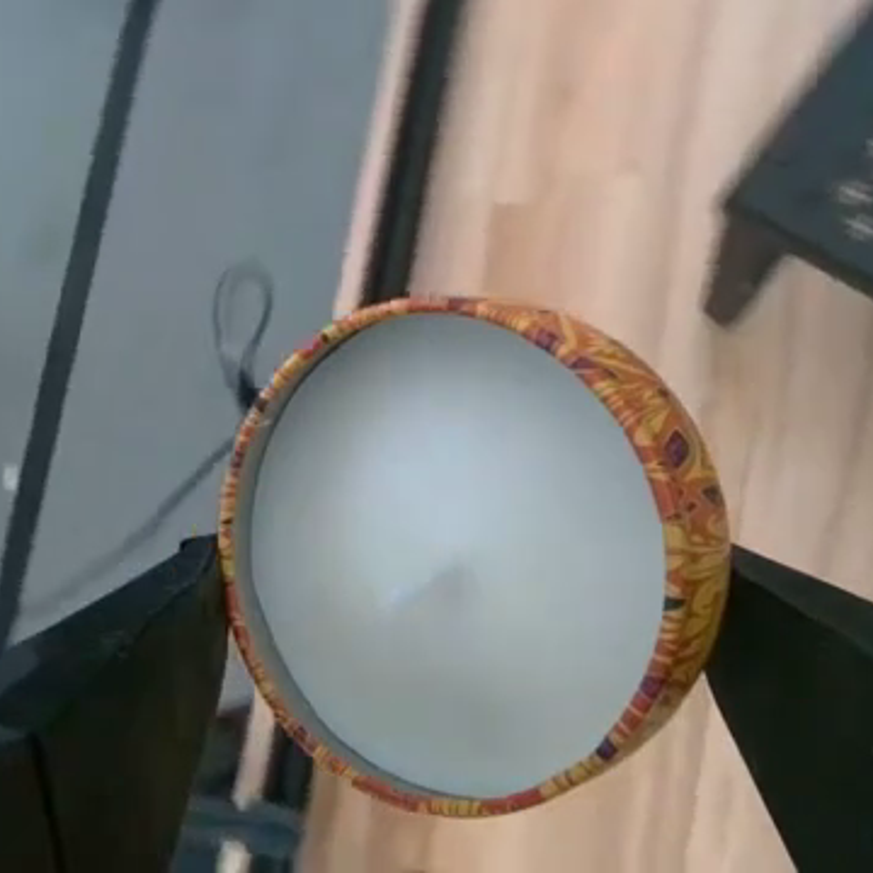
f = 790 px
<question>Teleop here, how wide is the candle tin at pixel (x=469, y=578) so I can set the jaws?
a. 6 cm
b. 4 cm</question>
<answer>a</answer>
